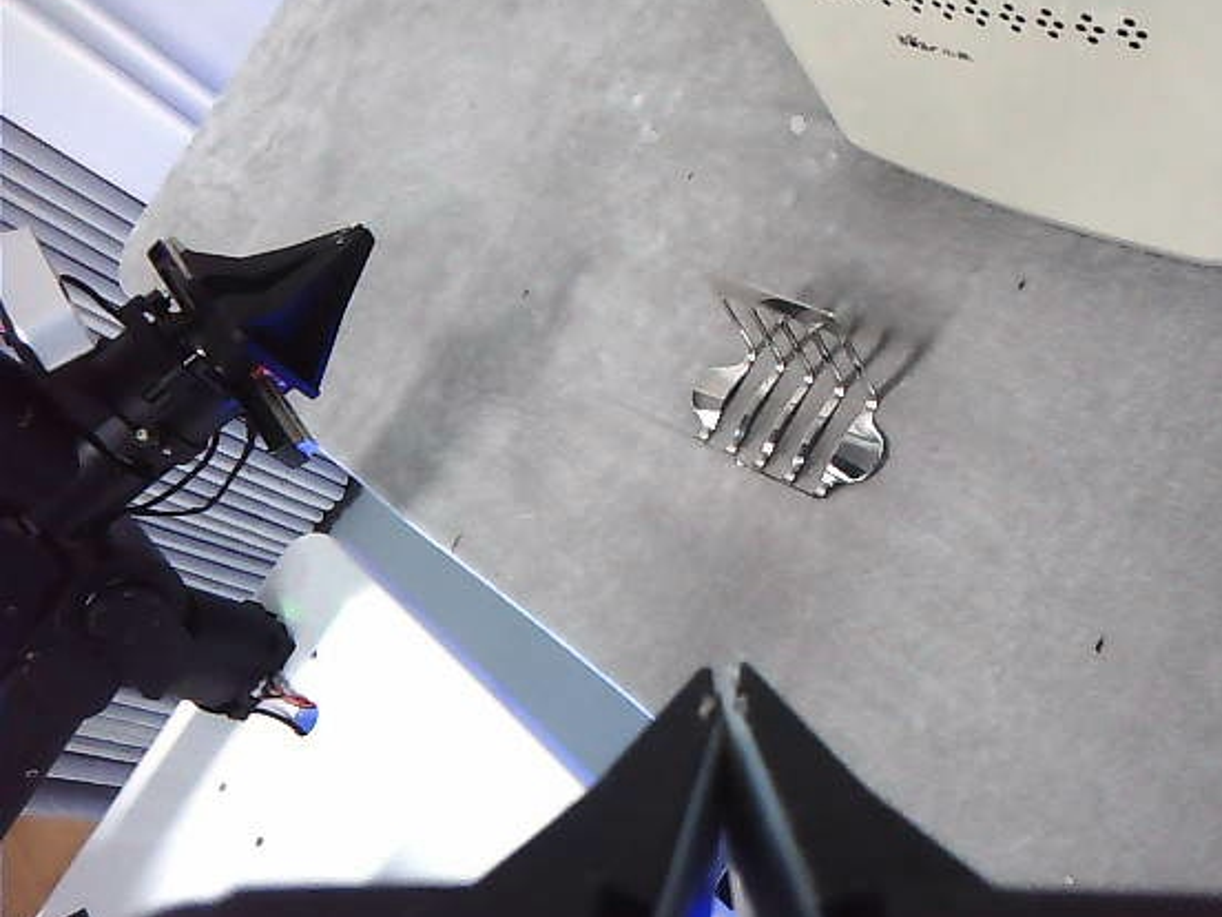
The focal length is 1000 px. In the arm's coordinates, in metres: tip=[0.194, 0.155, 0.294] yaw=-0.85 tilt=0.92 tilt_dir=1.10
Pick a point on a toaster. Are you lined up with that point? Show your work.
Toaster: at (1207, 116)
Where the gripper would land if it went straight down: (1071, 908)
Error right in the image ≈ 0.088 m
Error up in the image ≈ 0.220 m
Image right, in the arm's axes = (cos(yaw), sin(yaw)) = (cos(-0.85), sin(-0.85)) = (0.660, -0.751)
Image up, in the arm's axes = (-sin(yaw), cos(yaw)) = (0.751, 0.660)
Move = error right * image right + error up * image up = 0.088 * (0.660, -0.751) + 0.220 * (0.751, 0.660) = (0.223, 0.079) m
New position = tip + move = (0.194, 0.155) + (0.223, 0.079) = (0.417, 0.234) m
Distance to move = sqrt(0.223^2 + 0.079^2) = 0.237 m
Lined up (within 0.02 m)? 0.237 >= 0.02, so no
